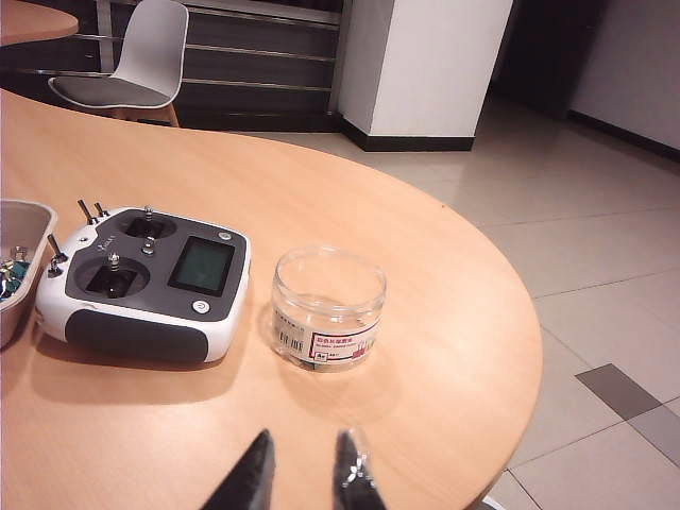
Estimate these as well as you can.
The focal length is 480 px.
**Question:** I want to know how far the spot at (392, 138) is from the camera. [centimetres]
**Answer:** Approx. 324.3 centimetres.

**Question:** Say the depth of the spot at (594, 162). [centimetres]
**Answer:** Approx. 381.9 centimetres.

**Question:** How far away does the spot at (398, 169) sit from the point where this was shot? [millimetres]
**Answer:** Approx. 3016 millimetres.

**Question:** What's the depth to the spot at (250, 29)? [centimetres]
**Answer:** Approx. 298.4 centimetres.

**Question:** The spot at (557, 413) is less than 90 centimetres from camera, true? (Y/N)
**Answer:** N.

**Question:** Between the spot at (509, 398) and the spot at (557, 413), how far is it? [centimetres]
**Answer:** Approx. 117.1 centimetres.

